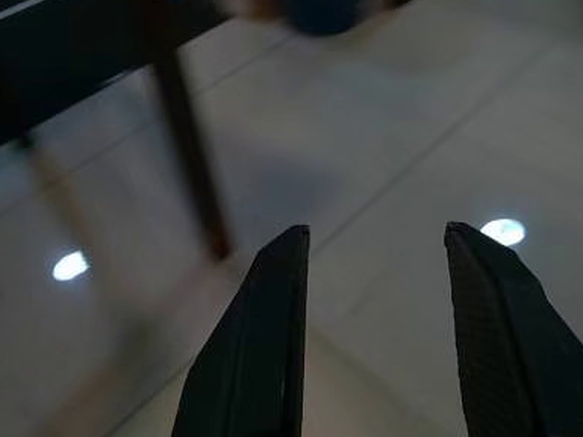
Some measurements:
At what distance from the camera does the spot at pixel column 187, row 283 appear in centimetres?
105.1

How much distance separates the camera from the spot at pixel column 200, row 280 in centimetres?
105.0

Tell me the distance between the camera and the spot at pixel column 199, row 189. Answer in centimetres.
93.3

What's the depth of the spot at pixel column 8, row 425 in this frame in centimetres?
92.4

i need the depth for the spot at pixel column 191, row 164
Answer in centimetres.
89.3

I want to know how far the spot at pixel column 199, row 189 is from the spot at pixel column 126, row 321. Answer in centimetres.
25.5

